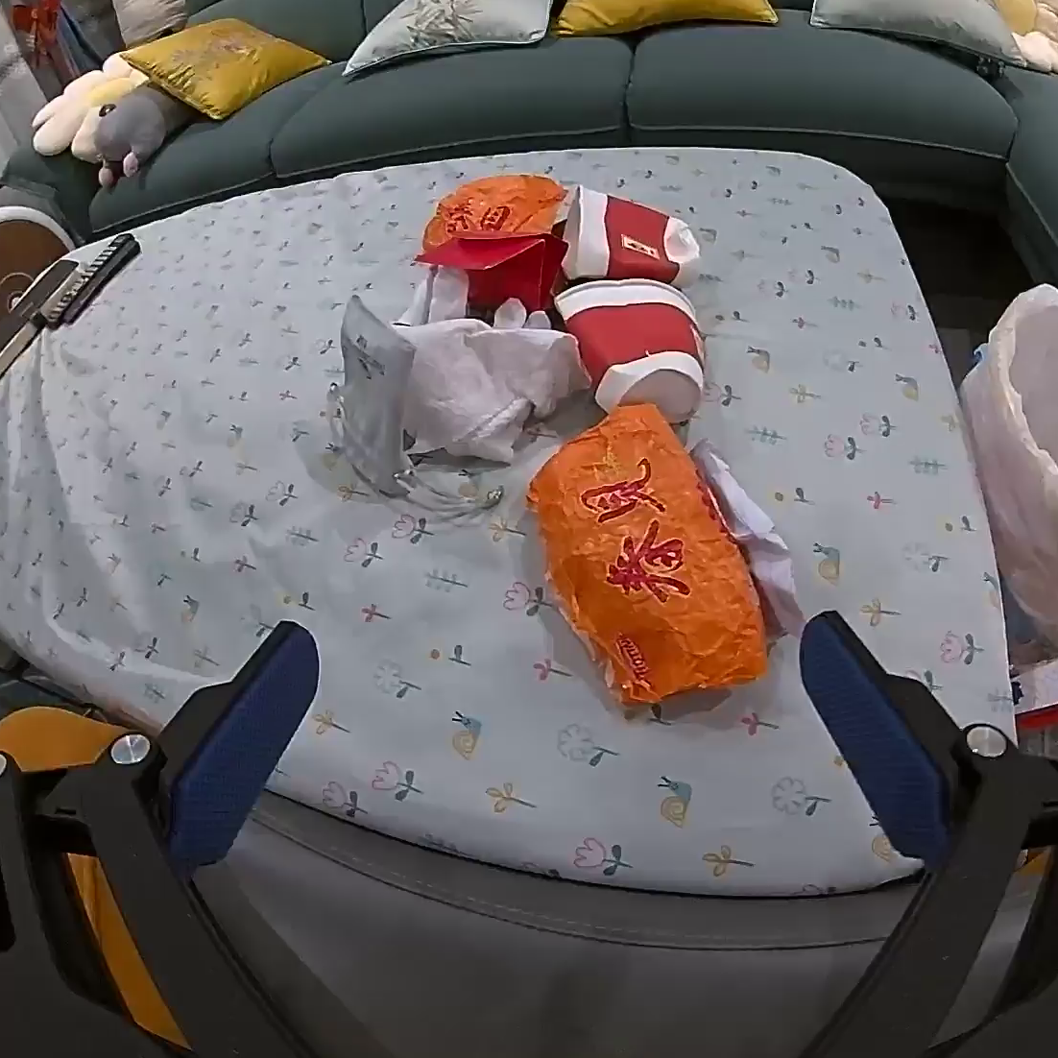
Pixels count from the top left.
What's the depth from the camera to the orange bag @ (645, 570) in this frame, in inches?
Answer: Estimated at 9.5 in.
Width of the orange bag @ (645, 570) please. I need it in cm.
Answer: 8.1 cm wide.
